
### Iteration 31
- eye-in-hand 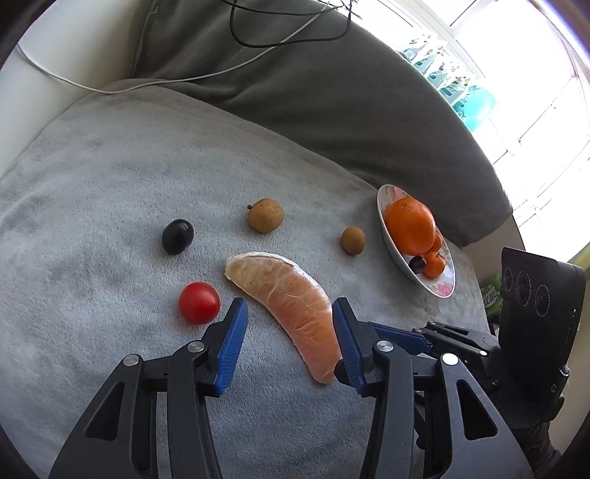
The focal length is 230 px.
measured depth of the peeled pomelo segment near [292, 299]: 6 inches.
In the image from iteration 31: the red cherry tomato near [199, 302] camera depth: 5 inches.
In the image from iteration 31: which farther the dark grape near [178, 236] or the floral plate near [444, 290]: The floral plate.

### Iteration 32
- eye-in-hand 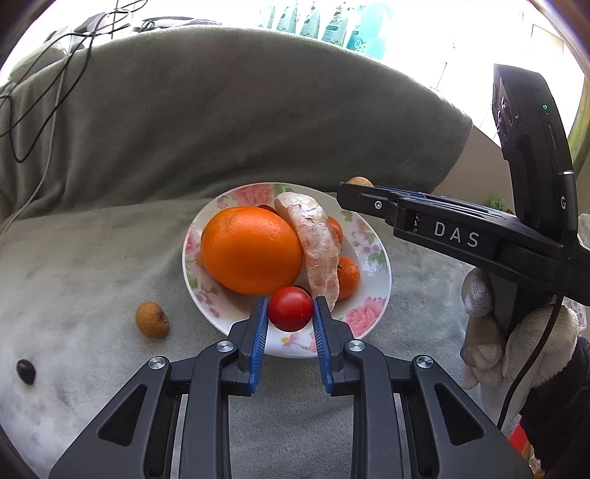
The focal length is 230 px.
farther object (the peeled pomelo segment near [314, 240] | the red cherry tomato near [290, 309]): The peeled pomelo segment.
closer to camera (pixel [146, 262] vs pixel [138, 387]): Pixel [138, 387].
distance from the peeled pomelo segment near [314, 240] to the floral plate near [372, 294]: 3 inches.
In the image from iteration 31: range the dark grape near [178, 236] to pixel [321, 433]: 6 inches.
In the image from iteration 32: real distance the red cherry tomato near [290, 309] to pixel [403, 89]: 12 inches.
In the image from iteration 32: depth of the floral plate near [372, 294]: 7 inches.
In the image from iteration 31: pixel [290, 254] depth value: 7 inches.
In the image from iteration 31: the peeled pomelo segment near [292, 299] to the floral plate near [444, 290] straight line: 9 inches.
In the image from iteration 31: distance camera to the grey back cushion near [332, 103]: 10 inches.
